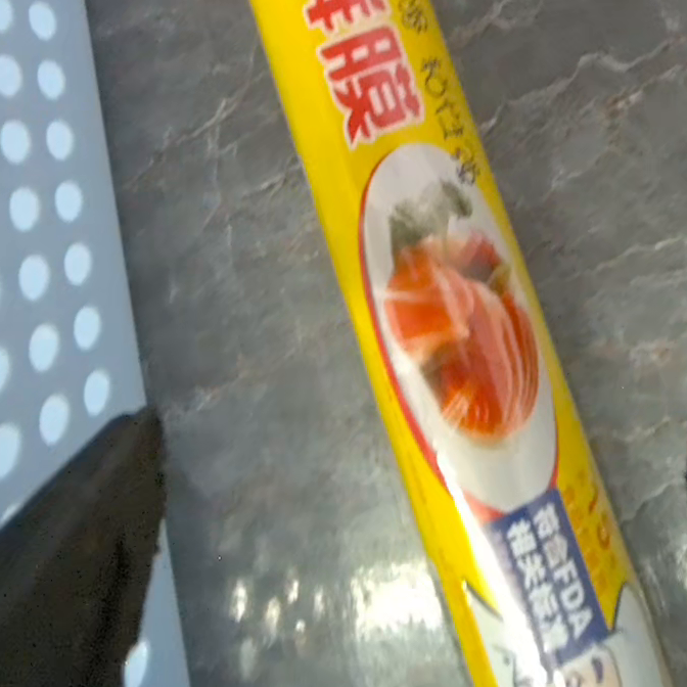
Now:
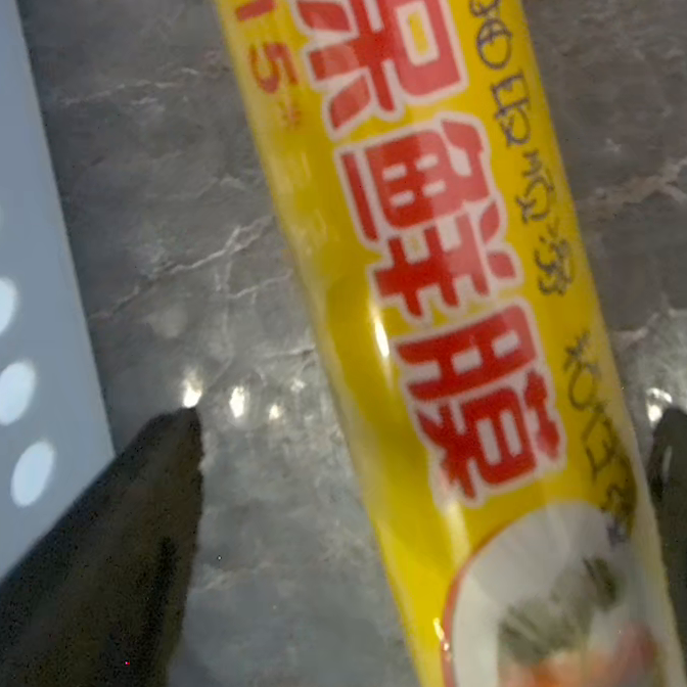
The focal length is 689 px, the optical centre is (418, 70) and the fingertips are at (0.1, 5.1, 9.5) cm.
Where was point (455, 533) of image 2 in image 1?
[359, 162]
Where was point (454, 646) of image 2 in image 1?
[365, 241]
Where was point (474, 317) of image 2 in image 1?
[363, 29]
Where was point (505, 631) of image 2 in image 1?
[394, 223]
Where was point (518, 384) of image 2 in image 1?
[391, 69]
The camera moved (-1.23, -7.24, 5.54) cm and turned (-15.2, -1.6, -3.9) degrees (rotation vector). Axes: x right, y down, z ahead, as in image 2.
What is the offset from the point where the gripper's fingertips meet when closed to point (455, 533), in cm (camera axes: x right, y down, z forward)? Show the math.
Same point in image 1: (359, 162)
Lens distortion: small
Corrected for the turn = (359, 162) rotated by (15.2, 1.6, 3.9) degrees = (379, -25)
Parallax in y = -25 - 533 = -558 px
Pixels from centre = -25 - 70 = -95 px
Depth = (focal length × move down - pixels from centre × move ahead) / parallax = (689 × (-7.24) - (-95) × 5.54) / (-558) = (-4988.36 - (-526.3)) / (-558) = -4462.06 / (-558) = 8.0 cm
Right of the camera ≈ 0.4 cm
Down from the camera ≈ 5.0 cm
From the fingertips = (right, down, depth) - fingertips = (0.4, 5.0, 8.0) - (0.1, 5.1, 9.5) = (0.3, -0.1, -1.5) cm
Between the fingers? yes
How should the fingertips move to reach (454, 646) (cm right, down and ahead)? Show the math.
Same point in image 1: (365, 241)
Lens distortion: small
Corrected for the turn = (365, 241) rotated by (15.2, 1.6, 3.9) degrees = (381, 52)
Parallax in y = 52 - 646 = -594 px
Pixels from centre = 52 - 70 = -18 px
Depth = (focal length × move down - pixels from centre × move ahead) / parallax = (689 × (-7.24) - (-18) × 5.54) / (-594) = (-4988.36 - (-99.72)) / (-594) = -4888.64 / (-594) = 8.2 cm
Right of the camera ≈ 0.4 cm
Down from the camera ≈ 6.4 cm
From the fingertips = (right, down, depth) - fingertips = (0.4, 6.4, 8.2) - (0.1, 5.1, 9.5) = (0.3, 1.3, -1.3) cm
Between the fingers? yes
